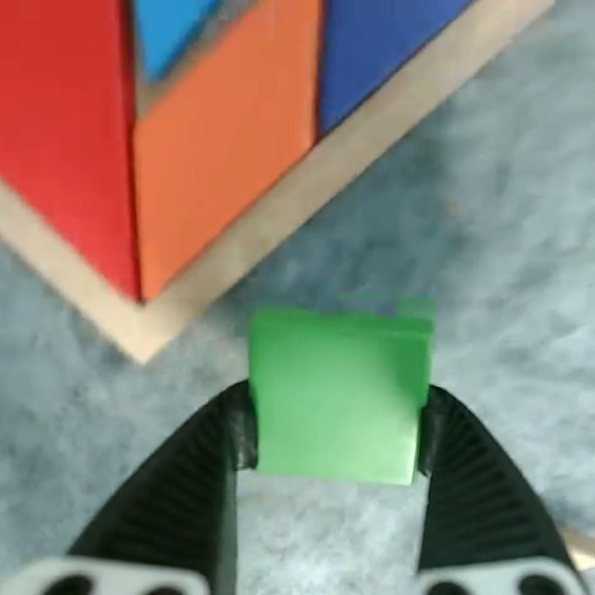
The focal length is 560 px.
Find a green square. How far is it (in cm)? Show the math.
Position in the image: (339, 383)
Edge pixels: (252, 391), (424, 402)
Span in the image = √((424 − 252)² + (402 − 391)²) = 172 px
Physical span ≈ 3.5 cm
Depth = focal length × physical span / span in the image = 560 × 3.5 / 172 = 11.4 cm
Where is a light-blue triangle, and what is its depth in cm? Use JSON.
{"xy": [170, 24], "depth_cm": 10.3}
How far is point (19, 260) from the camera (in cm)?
12.4
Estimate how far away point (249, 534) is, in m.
0.150
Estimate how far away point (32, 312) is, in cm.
12.8
